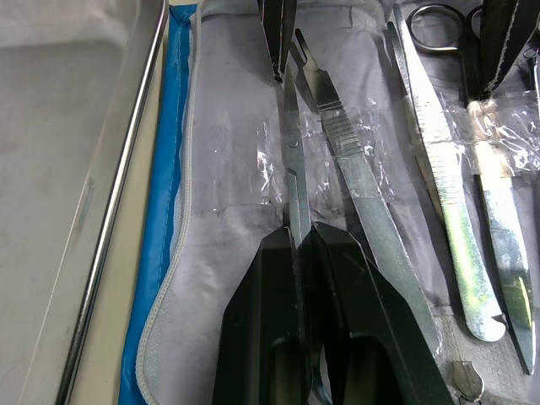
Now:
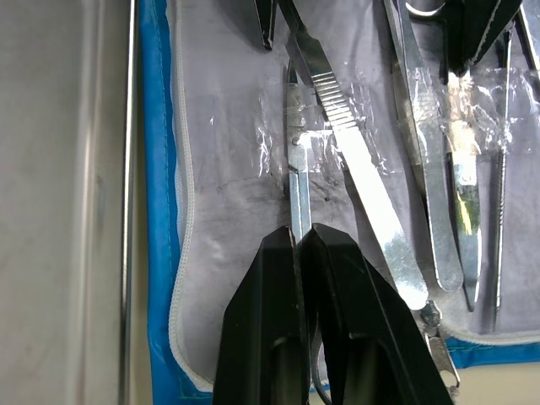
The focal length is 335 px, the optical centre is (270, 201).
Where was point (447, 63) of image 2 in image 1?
[466, 90]
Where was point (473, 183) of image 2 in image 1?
[511, 208]
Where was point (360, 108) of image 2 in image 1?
[369, 134]
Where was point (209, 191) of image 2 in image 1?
[208, 216]
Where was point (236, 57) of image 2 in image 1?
[247, 93]
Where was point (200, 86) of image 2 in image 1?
[211, 119]
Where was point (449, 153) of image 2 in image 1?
[476, 176]
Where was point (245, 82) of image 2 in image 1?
[253, 113]
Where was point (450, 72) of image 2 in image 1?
[469, 98]
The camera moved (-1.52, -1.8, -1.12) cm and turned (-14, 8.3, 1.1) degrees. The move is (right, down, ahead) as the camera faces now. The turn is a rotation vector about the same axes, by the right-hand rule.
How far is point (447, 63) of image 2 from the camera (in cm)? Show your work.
Match in image 1: (466, 90)
Lens distortion: small
With the camera's turn undone = (466, 90) rotated by (14, -8.3, -1.1) degrees = (421, -2)
Disparity in y = -2 - 63 = -65 px
Pixels from centre = -2 - 201 = -203 px
Depth = (focal length * move down - pixels from centre * move ahead) / disparity = (335 * (-1.8) - (-203) * (-1.12)) / (-65) = (-603 - 227.36) / (-65) = -830.36 / (-65) = 12.8 cm
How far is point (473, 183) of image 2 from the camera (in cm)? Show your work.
Match in image 1: (511, 208)
Lens distortion: small
With the camera's turn undone = (511, 208) rotated by (14, -8.3, -1.1) degrees = (448, 124)
Disparity in y = 124 - 183 = -59 px
Pixels from centre = 124 - 201 = -77 px
Depth = (focal length * move down - pixels from centre * move ahead) / disparity = (335 * (-1.8) - (-77) * (-1.12)) / (-59) = (-603 - 86.24) / (-59) = -689.24 / (-59) = 11.7 cm
